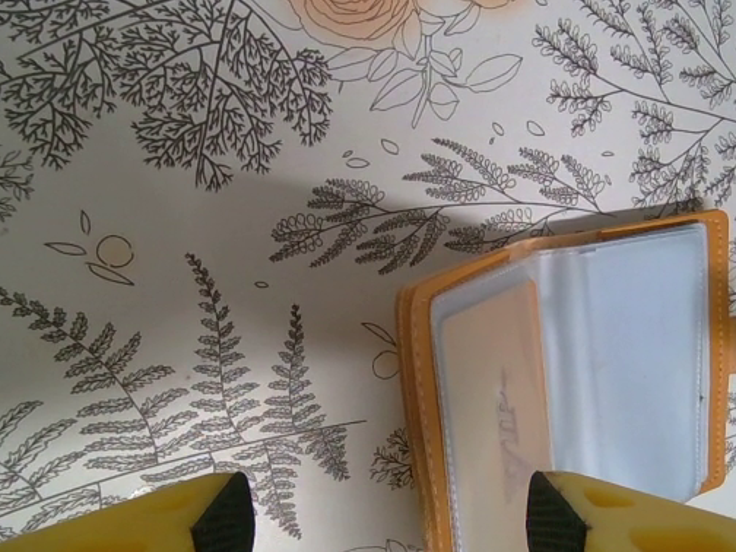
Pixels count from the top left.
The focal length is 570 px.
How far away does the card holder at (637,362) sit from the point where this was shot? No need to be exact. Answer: Roughly 0.18 m.
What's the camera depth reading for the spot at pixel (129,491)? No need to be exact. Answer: Roughly 0.13 m from the viewpoint.
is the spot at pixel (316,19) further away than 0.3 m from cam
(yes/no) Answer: no
